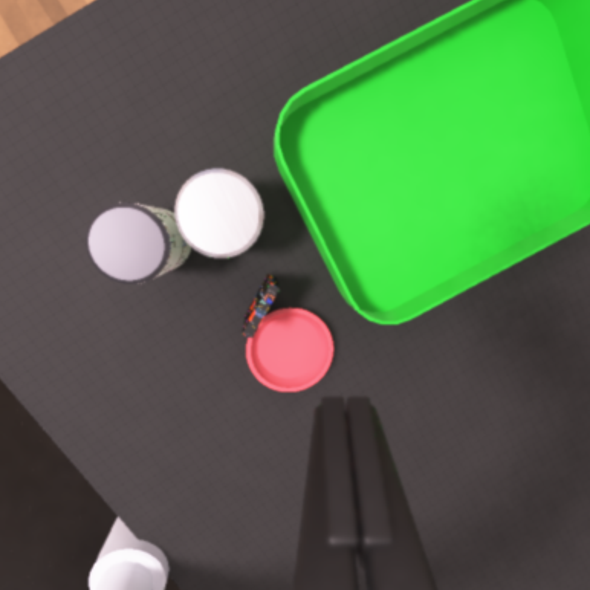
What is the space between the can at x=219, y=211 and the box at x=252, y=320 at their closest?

0.038 metres

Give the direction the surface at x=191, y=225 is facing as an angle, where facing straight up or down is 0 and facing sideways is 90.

2 deg

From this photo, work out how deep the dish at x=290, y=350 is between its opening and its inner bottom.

0.012 metres

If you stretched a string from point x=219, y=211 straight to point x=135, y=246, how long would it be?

0.074 metres

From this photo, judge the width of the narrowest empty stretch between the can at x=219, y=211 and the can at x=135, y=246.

0.007 metres

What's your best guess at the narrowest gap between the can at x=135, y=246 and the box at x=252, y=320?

0.085 metres

